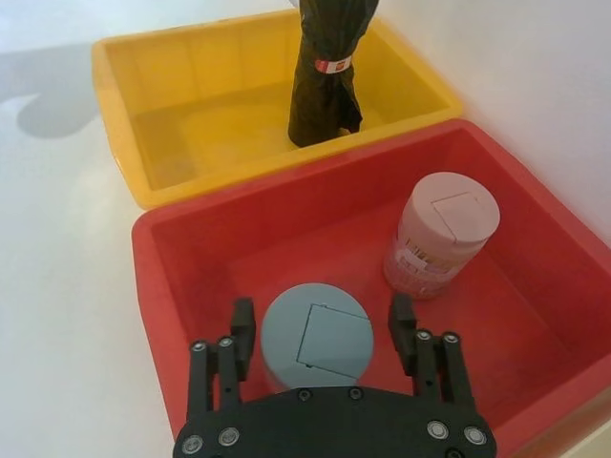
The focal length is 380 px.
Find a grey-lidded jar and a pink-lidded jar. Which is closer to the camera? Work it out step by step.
Grey-lidded jar: pixel (315, 336), depth: about 15.7 cm
Pink-lidded jar: pixel (443, 235), depth: about 19.4 cm
Compare the depths: 15.7 < 19.4
Answer: grey-lidded jar
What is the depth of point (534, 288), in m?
0.248
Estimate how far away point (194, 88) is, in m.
0.340
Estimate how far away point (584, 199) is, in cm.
23.1
